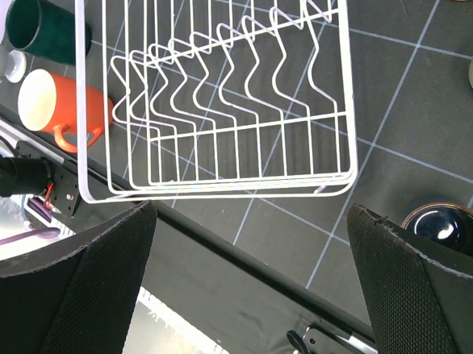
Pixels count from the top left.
<question>what's the side-to-side gap from the fingers to the orange cup</question>
<answer>It comes to 291mm to the left.</answer>
<question>Distance from the jaw tips to the orange cup along the approach axis?</question>
<answer>280mm from the fingertips.</answer>
